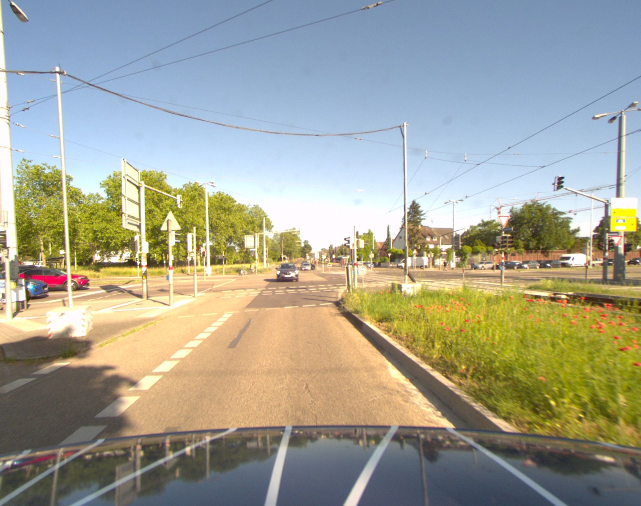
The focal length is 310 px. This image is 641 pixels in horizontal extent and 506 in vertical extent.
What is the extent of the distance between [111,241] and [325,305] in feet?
187

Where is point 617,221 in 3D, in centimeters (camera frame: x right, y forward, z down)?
(2141, 2542, -218)

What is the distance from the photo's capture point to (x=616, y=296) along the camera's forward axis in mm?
13233

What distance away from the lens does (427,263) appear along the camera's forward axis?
63.8 meters

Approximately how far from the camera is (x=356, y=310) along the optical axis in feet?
30.8

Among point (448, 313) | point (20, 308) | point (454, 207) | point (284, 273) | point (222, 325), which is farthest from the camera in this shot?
point (454, 207)

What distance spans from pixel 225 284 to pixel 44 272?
11.9 m

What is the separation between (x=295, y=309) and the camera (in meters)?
11.4

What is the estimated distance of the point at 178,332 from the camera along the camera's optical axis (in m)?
7.78

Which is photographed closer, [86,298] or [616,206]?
[86,298]

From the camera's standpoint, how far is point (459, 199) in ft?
191

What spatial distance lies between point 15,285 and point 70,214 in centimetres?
2970

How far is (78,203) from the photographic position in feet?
120

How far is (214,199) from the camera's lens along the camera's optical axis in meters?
62.5

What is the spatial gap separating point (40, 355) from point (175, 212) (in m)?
48.3

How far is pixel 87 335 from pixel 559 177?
25908mm

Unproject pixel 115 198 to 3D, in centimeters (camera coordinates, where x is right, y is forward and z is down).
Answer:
(-3888, 5593, -1017)

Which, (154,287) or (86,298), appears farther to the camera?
(154,287)

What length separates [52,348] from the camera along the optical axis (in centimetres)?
599

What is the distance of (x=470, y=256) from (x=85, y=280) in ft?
219

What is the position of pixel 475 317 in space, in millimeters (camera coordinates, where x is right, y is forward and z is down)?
(3044, 6572, 1315)

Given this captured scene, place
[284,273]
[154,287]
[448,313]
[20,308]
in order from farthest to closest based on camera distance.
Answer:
[284,273]
[154,287]
[20,308]
[448,313]

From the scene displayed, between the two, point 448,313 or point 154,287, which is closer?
point 448,313
